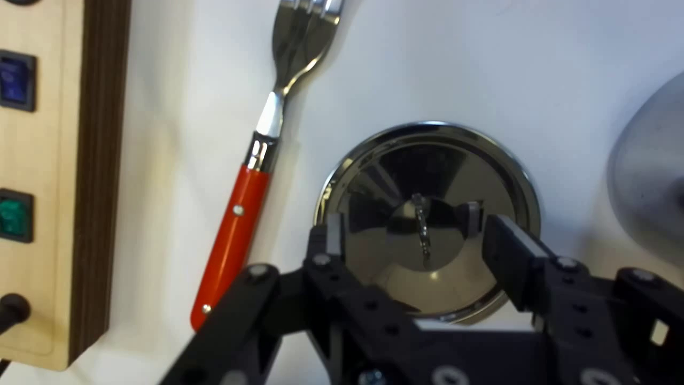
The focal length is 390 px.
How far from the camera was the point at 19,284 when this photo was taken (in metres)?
0.173

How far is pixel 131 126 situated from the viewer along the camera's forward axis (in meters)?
0.184

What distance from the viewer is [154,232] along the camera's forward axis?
19.4cm

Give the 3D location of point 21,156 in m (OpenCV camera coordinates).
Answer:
(-0.132, -0.015, 0.162)

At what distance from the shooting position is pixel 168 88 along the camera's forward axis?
0.585ft

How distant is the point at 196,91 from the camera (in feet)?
0.581

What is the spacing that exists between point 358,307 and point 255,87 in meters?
0.117

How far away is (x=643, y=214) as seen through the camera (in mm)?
163

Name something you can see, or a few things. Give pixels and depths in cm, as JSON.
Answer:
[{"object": "lid", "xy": [444, 257], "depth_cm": 18.0}, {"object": "thin upright handle", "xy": [422, 226], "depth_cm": 17.8}]

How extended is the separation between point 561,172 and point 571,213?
0.063 ft

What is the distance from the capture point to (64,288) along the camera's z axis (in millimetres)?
172

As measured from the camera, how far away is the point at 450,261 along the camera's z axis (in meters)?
0.180

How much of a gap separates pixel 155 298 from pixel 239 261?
5.7cm

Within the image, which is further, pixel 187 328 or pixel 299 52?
pixel 187 328

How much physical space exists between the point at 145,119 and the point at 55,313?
0.311 ft

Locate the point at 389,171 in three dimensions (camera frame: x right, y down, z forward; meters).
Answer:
(0.021, -0.009, 0.174)

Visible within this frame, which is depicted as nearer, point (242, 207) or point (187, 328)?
point (242, 207)

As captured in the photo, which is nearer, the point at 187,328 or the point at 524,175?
the point at 524,175
